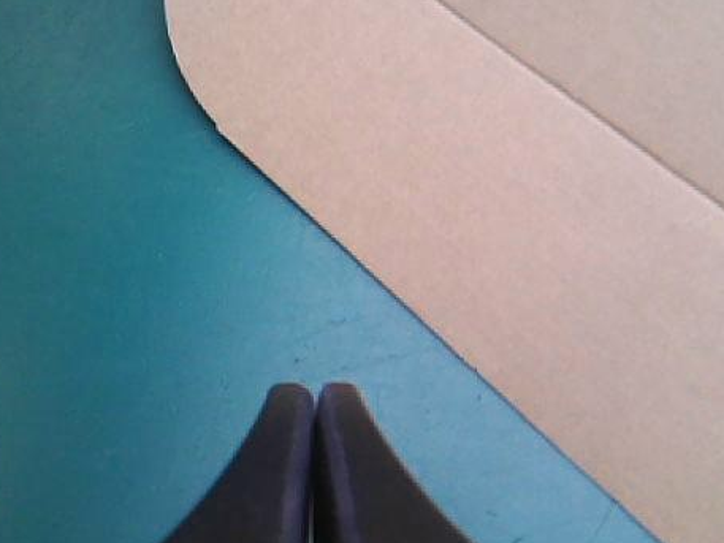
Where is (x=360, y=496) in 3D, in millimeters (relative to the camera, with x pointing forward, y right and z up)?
(88, 0, -25)

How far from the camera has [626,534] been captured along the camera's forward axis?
0.873 ft

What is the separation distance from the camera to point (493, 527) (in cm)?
26.7

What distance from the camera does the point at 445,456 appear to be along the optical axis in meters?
0.28

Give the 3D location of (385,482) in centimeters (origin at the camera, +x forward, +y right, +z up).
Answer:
(9.1, 0.3, -2.4)

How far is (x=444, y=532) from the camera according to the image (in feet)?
0.27

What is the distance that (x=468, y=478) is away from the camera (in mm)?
272

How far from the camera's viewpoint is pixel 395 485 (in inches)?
3.57

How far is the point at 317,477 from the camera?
100 millimetres

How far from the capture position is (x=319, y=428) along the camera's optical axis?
104mm

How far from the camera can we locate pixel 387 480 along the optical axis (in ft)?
0.30

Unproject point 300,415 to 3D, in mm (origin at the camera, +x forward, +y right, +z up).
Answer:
(106, -8, -19)
